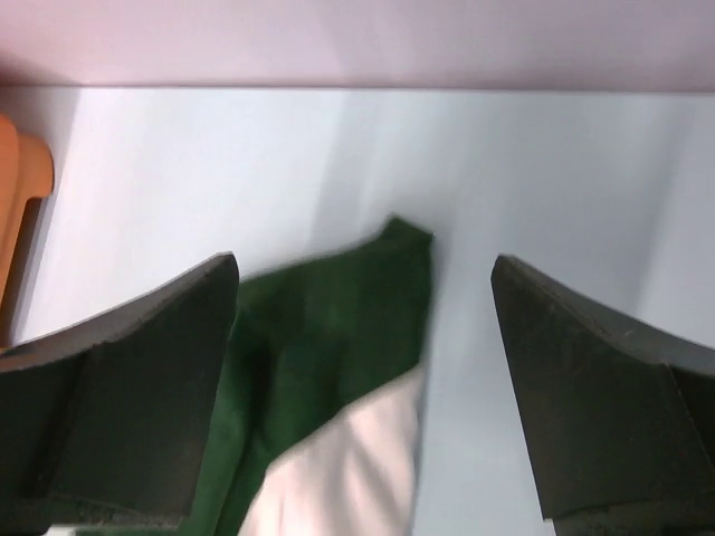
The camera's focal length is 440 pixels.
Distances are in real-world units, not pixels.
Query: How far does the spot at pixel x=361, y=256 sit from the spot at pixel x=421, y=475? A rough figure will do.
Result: roughly 116 millimetres
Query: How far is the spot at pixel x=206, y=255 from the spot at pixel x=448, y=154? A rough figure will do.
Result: roughly 177 millimetres
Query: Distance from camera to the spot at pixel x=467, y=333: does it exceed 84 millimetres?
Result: yep
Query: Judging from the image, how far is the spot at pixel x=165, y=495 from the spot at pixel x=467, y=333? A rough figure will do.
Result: roughly 147 millimetres
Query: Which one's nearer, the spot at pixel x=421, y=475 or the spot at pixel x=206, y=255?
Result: the spot at pixel x=421, y=475
